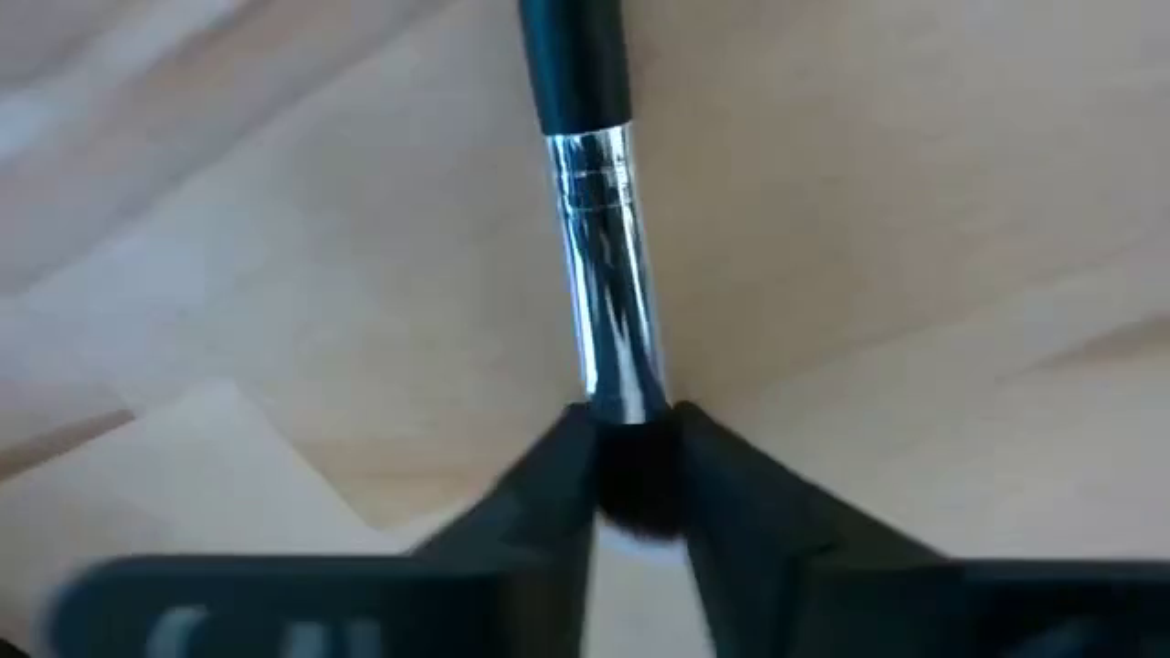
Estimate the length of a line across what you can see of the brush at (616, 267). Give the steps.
Physical size ≈ 1.1 cm
Endpoints: (568, 274), (648, 263)
Size in the image = √((648 - 568)² + (274 - 263)²) = 81 px
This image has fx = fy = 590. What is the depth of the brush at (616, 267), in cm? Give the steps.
Depth = focal length · physical size / size in the image = 590 · 1.1 / 81 = 8.0 cm
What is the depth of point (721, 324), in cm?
9.9
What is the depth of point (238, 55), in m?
0.08
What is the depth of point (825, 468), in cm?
11.7
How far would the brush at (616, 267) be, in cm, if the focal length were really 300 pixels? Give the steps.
Depth = focal length · physical size / size in the image = 300 · 1.1 / 81 = 4.1 cm
